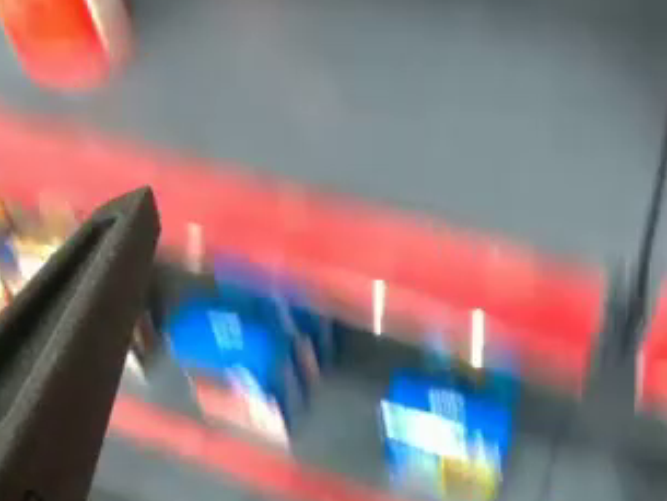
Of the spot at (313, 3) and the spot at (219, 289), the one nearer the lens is the spot at (313, 3).
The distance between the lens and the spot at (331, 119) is 32 centimetres.
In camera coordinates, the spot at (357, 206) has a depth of 29 centimetres.
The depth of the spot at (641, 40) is 33 centimetres.
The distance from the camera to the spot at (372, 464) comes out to 59 centimetres.
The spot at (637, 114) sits 31 centimetres from the camera.
